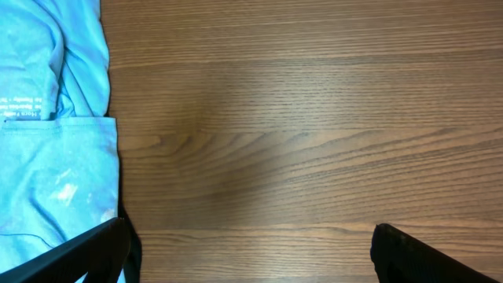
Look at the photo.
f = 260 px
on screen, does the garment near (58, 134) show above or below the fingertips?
The garment near (58, 134) appears above the fingertips in the picture.
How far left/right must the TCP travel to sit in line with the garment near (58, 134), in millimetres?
223 millimetres left, more or less.
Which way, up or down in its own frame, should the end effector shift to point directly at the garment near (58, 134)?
Move down.
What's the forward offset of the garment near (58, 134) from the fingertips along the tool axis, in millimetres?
Approx. 194 millimetres.
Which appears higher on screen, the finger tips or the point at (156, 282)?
In the picture, the finger tips appear higher than the point at (156, 282).
